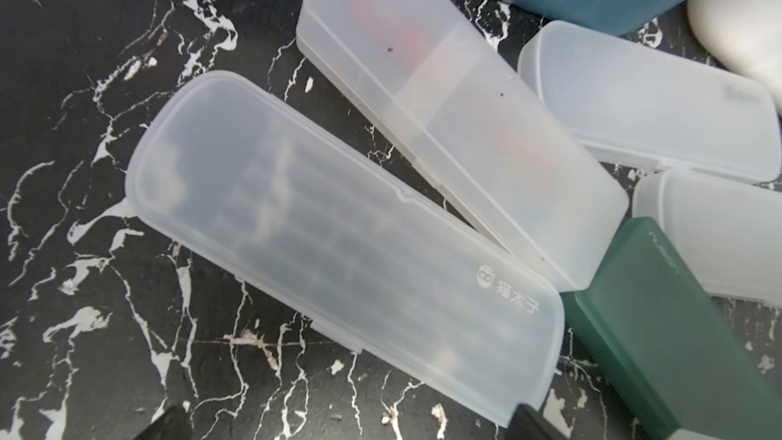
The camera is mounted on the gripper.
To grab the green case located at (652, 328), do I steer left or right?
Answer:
Right.
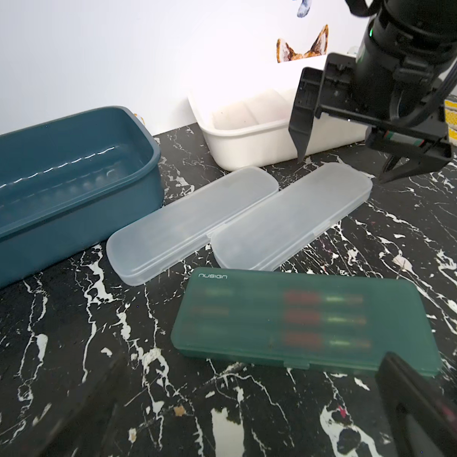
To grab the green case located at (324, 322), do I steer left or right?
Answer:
Right.
